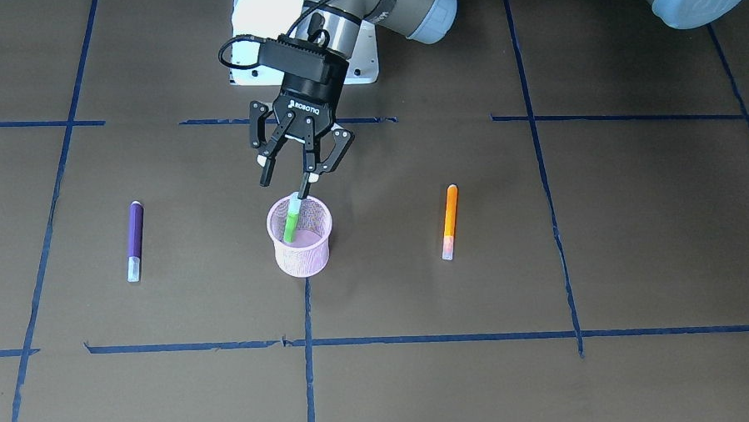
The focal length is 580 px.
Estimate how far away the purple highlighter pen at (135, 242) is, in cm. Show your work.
Edge pixels: (135, 201), (135, 283)
Actual size ~ 13.3 cm
Apparent size = 283 - 201 = 82 px
Distance = focal length * actual size / apparent size = 580 * 13.3 / 82 = 94.1 cm
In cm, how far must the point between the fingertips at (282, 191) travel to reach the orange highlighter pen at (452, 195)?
31.2
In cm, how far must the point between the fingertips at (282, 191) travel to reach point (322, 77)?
15.5
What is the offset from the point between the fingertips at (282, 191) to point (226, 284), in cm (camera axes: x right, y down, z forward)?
-9.6, 12.6, 10.5
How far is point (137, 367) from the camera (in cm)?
80.8
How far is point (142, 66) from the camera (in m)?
1.023
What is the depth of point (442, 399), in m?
0.810
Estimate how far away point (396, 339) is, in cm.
84.4
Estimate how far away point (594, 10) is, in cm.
113.6
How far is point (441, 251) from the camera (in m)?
0.907
